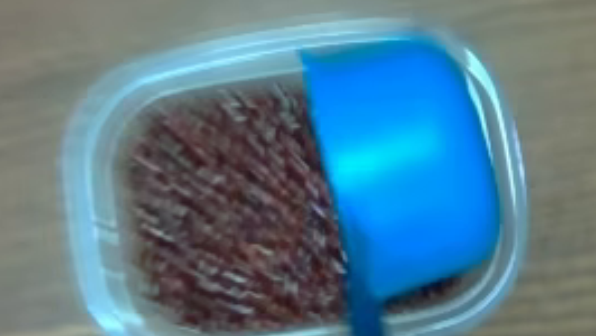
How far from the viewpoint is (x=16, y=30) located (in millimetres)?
351

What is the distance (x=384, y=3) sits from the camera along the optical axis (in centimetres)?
33.9

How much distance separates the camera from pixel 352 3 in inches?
13.40

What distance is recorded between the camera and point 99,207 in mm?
268

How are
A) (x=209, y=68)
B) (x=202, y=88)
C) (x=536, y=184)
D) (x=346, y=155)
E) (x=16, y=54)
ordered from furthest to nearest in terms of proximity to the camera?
(x=16, y=54) → (x=536, y=184) → (x=202, y=88) → (x=209, y=68) → (x=346, y=155)

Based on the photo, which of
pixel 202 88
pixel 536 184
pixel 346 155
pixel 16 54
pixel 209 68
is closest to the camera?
pixel 346 155

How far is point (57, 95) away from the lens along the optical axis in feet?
1.14

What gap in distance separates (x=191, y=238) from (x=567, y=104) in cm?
18.0

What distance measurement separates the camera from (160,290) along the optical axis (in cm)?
28.6

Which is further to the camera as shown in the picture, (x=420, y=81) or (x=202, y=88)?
(x=202, y=88)

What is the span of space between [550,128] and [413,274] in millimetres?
141

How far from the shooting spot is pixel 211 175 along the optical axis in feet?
0.94

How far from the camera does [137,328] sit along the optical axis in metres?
0.26

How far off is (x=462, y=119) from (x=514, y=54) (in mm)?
133

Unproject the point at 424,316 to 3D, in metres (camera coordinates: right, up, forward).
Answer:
(0.046, -0.054, 0.257)

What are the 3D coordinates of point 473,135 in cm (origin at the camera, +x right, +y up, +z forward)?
(5.3, 1.0, 21.6)

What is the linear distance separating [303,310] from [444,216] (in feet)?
0.27

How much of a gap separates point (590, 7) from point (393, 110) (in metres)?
0.17

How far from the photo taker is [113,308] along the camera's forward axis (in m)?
0.26

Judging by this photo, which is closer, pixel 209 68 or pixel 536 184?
pixel 209 68

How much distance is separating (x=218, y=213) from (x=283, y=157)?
0.108 feet

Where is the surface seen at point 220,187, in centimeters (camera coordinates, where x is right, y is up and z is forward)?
(-2.9, -0.8, 28.4)

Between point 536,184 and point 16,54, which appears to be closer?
point 536,184
